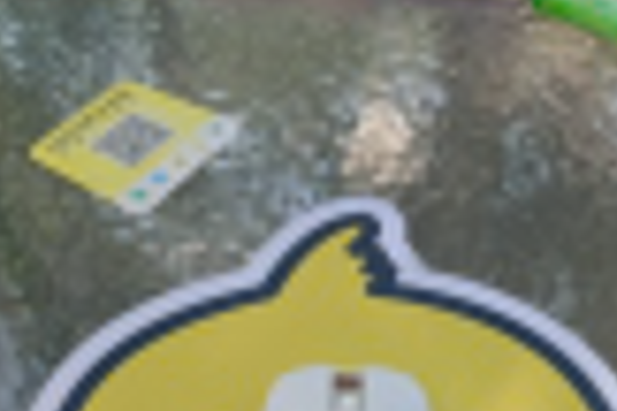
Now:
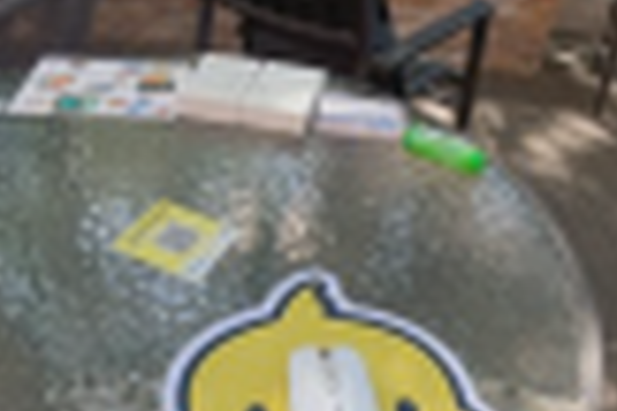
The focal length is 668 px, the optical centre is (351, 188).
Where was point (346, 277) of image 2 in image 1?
[424, 211]
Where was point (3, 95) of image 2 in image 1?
out of view
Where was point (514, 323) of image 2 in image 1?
out of view
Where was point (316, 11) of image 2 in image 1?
out of view
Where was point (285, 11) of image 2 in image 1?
out of view
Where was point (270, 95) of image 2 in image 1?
out of view
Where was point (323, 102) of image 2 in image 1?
out of view
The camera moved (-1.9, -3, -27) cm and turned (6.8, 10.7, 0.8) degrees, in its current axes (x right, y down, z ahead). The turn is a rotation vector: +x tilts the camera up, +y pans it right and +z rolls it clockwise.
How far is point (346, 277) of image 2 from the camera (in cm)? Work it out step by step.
Match in image 1: (424, 211)
Lens distortion: small
Without the rotation = (424, 211) rotated by (-6.8, -10.7, -0.8) degrees = (300, 291)
Shift in x = 300 - 346 = -46 px
Pixels from centre = 300 - 351 = -51 px
Depth = (focal length * move right - pixels from centre * move ahead) / shift = (668 * (-1.9) - (-51) * (-27)) / (-46) = (-1269.2 - 1377) / (-46) = -2646.2 / (-46) = 57.5 cm
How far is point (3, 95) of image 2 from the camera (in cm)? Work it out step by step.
Match in image 1: out of view, so can't triangulate
Estimated depth ≈ 74.5 cm
